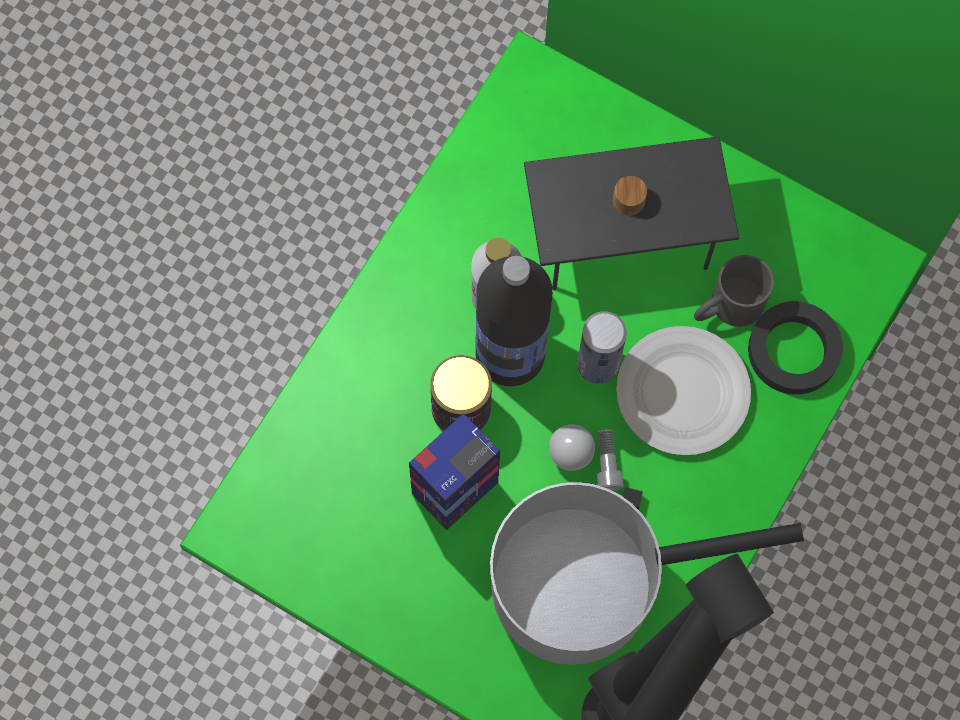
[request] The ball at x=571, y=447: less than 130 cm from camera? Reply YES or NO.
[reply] NO
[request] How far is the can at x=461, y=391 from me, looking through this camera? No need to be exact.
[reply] 251 cm
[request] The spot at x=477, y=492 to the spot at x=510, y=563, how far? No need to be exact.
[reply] 10 cm
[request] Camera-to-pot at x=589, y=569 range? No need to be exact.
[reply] 255 cm
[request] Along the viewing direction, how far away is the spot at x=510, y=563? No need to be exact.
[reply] 256 cm
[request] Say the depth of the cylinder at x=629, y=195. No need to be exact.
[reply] 253 cm
